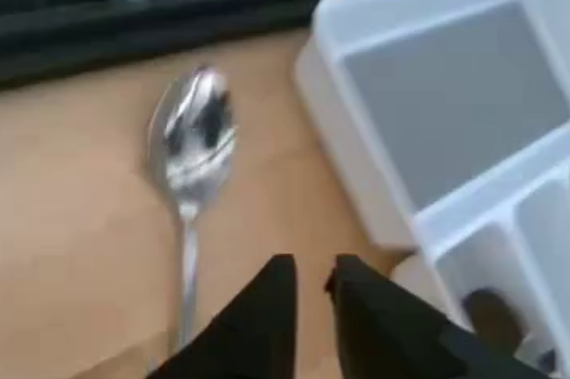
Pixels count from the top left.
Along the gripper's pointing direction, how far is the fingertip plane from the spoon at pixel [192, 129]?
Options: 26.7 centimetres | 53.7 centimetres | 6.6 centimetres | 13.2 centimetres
13.2 centimetres

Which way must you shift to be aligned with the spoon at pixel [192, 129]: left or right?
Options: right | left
left

